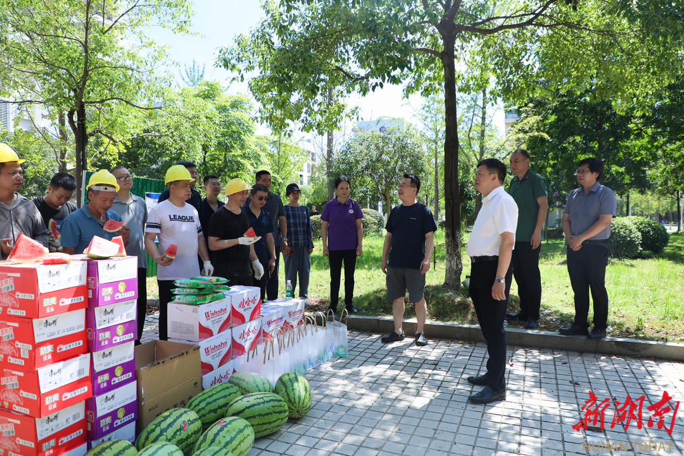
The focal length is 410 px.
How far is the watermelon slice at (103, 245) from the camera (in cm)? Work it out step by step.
Edge pixels: (89, 243), (116, 254)
Real size: about 21.6 cm
Apparent size = sqrt((116 - 89)^2 + (254 - 243)^2) = 29 px
Distance from the camera = focal length * real size / apparent size = 410 * 21.6 / 29 = 305.4 cm
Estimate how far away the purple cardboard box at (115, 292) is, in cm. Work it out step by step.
Edge pixels: (87, 294), (138, 291)
Real size: about 36.6 cm
Apparent size = sqrt((138 - 87)^2 + (294 - 291)^2) = 51 px
Distance from the camera = focal length * real size / apparent size = 410 * 36.6 / 51 = 294.2 cm
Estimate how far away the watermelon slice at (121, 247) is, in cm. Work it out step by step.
Edge pixels: (116, 236), (121, 256)
Real size: about 16.5 cm
Apparent size = sqrt((121 - 116)^2 + (256 - 236)^2) = 21 px
Distance from the camera = focal length * real size / apparent size = 410 * 16.5 / 21 = 322.1 cm
